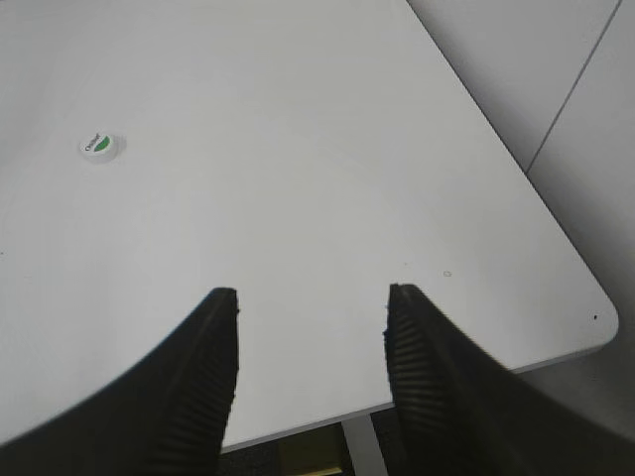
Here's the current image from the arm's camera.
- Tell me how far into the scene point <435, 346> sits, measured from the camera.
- 89 millimeters from the camera.
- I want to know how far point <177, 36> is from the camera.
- Depth: 571 millimeters.
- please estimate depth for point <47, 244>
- 399 millimeters or so.
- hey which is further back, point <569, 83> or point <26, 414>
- That's point <569, 83>.
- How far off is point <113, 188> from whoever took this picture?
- Close to 435 millimeters.
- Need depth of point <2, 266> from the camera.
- I'd say 385 millimeters.
